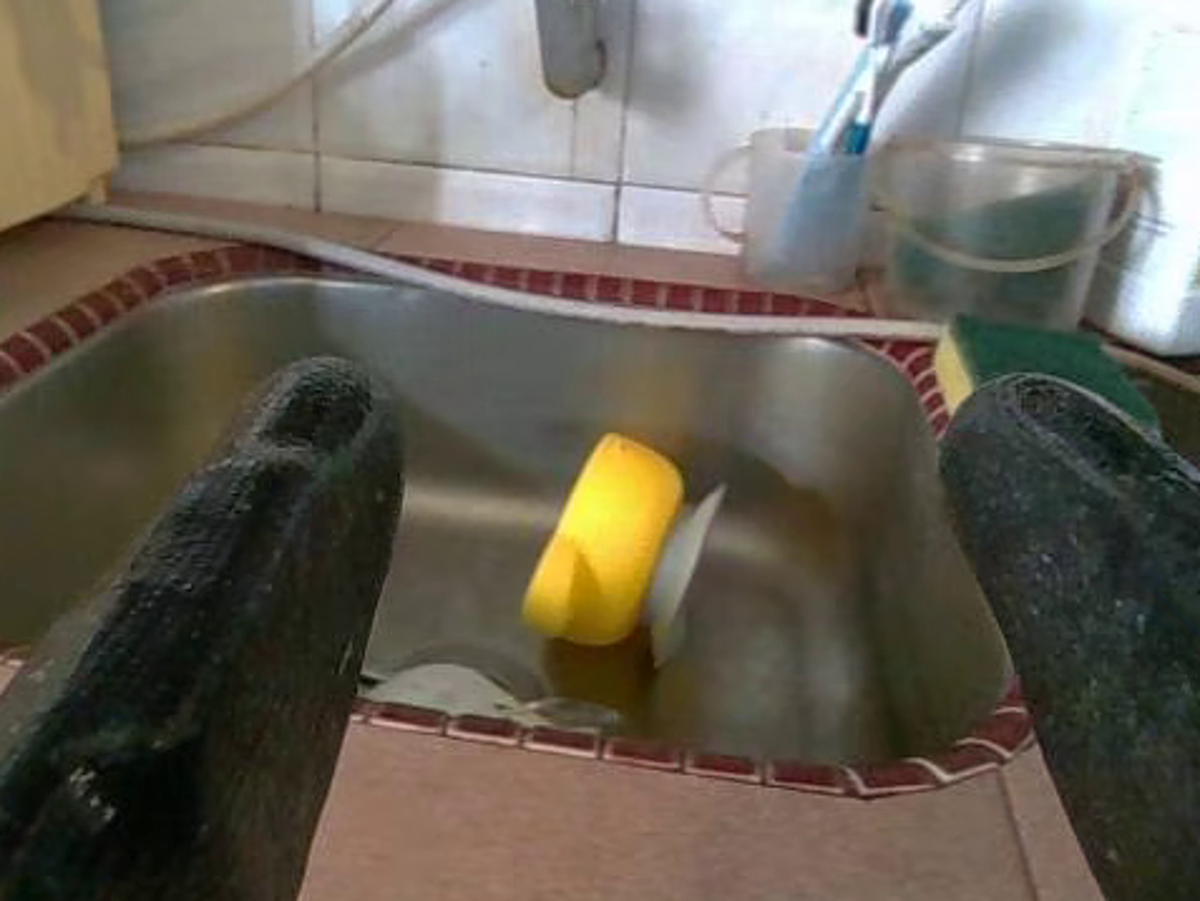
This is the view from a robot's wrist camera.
Q: how big is the yellow bowl lengthwise
[centimetres]
A: about 9.7cm
Q: I'd like to know the width of the yellow bowl. [centimetres]
A: about 4.8cm
Q: distance the yellow bowl seen at <597, 567> and the sponge seen at <982, 351>
[centimetres]
A: about 19.3cm
